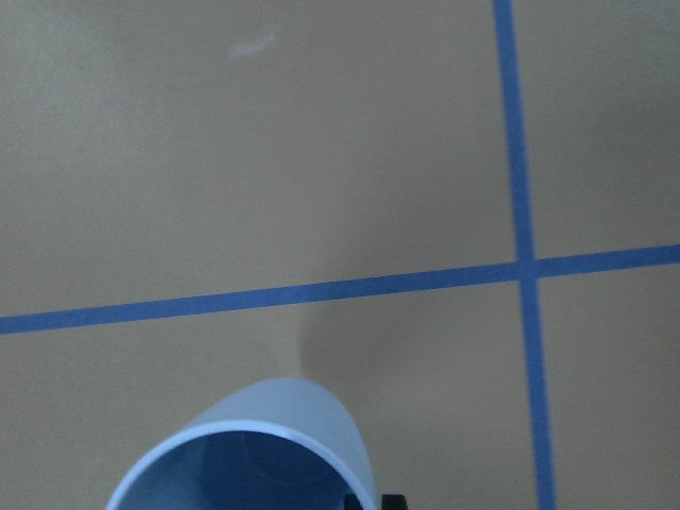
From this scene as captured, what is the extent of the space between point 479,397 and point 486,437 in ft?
0.071

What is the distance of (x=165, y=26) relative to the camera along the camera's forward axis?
0.286 m

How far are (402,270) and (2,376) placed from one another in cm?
24.0

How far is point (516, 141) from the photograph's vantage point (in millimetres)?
271

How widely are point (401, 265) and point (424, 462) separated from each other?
4.32 inches

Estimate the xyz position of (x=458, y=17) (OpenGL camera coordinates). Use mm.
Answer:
(66, 134, -274)

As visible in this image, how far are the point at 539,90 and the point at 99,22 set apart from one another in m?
0.255

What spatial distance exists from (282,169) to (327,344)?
0.102 m

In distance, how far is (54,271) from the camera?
0.942 feet

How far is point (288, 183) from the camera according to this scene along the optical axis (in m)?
0.280

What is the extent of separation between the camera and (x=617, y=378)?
0.266m

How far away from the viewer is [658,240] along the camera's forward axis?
266 mm

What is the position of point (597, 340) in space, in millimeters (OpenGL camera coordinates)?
(139, -45, -267)

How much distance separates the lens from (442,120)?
0.274 m

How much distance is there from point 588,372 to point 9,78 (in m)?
0.372

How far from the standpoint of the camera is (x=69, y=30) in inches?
11.41

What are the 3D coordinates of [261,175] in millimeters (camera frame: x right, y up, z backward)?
(-45, 47, -281)

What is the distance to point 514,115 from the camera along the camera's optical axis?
27.1 centimetres
